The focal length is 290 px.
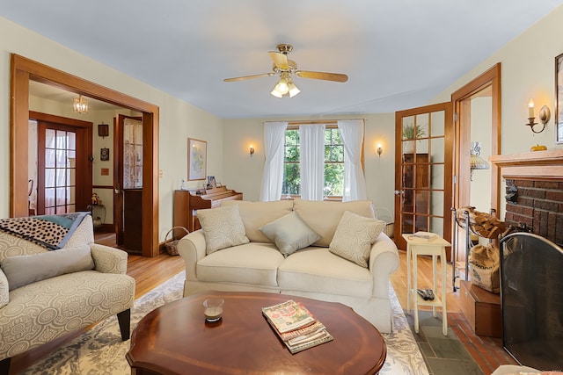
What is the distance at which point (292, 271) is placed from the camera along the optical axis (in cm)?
231

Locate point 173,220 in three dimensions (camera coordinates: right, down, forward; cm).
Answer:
(-171, 53, 459)

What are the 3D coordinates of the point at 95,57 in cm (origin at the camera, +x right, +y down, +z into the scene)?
(-193, -135, 301)

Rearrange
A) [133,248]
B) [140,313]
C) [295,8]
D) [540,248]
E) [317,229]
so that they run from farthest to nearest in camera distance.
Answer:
[133,248], [317,229], [140,313], [295,8], [540,248]

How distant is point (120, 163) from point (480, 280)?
4.65 m

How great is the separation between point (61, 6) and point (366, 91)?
3482 mm

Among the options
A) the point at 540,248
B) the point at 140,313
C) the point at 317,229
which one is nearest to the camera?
the point at 540,248

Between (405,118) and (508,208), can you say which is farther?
(405,118)

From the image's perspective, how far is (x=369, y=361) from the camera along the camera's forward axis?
1171mm

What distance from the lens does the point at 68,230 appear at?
228 centimetres

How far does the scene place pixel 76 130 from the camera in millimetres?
5523

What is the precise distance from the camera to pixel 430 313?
2.49 m

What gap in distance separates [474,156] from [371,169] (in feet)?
6.67

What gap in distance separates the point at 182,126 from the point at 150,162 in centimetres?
101

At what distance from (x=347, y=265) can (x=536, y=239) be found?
3.90 feet

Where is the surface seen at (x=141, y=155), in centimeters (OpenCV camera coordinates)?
(-237, -53, 488)

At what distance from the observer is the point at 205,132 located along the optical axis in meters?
5.54

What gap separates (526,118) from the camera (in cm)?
244

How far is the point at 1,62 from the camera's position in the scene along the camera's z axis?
2.29 meters

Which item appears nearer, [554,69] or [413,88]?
[554,69]

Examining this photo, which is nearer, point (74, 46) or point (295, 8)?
point (295, 8)

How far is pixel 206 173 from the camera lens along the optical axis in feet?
18.4

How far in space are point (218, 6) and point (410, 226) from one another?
369cm
